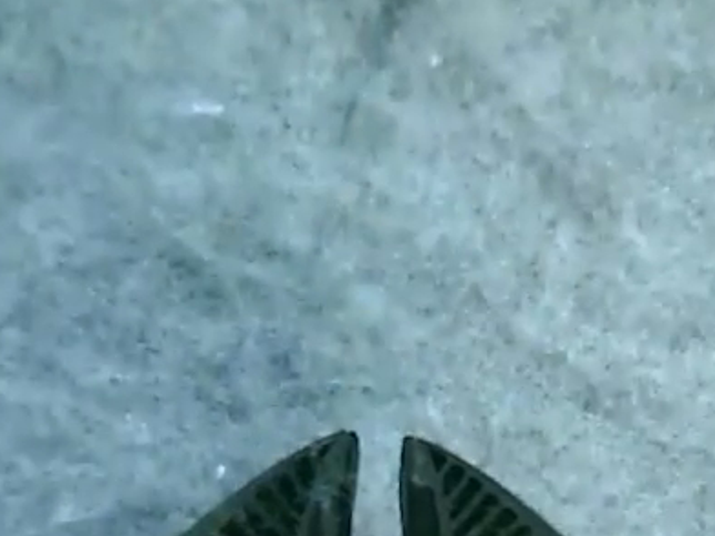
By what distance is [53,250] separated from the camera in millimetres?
128

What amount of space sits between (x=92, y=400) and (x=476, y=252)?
0.063 meters

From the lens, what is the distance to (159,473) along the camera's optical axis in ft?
0.414

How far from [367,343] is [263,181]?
0.030 meters

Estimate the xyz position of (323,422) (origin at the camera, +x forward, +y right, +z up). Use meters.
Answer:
(0.129, -0.005, -0.024)

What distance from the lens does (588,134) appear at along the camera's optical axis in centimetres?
13.8

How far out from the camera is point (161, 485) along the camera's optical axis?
0.413 ft

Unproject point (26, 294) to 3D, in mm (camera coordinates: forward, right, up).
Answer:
(127, -49, -4)

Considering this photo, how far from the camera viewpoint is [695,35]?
0.464 ft

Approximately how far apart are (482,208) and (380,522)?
53 mm

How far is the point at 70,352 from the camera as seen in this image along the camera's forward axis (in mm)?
127

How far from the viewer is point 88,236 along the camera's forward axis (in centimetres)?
12.9

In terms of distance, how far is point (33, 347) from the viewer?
0.415 ft

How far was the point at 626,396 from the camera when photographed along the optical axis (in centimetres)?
13.4

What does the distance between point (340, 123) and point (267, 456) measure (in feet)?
0.177

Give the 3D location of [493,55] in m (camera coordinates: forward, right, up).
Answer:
(0.138, 0.023, 0.035)

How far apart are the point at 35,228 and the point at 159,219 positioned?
1.8 centimetres

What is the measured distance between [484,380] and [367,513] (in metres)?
0.028
